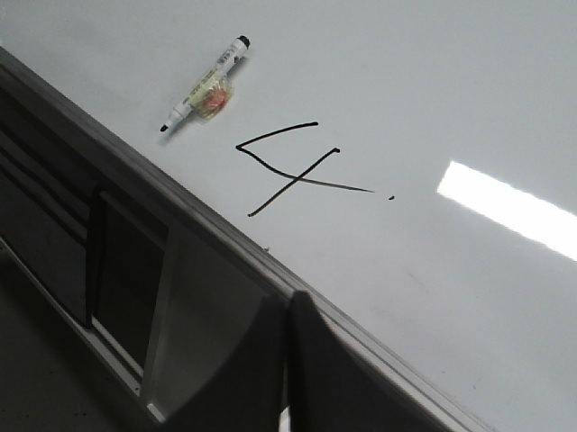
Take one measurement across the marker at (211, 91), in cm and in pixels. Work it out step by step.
Physical size ≈ 3.3 cm
Edge pixels: (199, 80), (224, 103)
Size in the image = √((224 - 199)² + (103 - 80)²) = 34 px
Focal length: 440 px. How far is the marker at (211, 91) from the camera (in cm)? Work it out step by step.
Distance from the camera = focal length · physical size / size in the image = 440 · 3.3 / 34 = 42.7 cm
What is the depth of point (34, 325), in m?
1.182
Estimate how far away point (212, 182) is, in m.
0.429
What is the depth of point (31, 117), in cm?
63.4
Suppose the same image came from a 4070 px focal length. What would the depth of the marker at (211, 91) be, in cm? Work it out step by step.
Distance from the camera = focal length · physical size / size in the image = 4070 · 3.3 / 34 = 395.0 cm
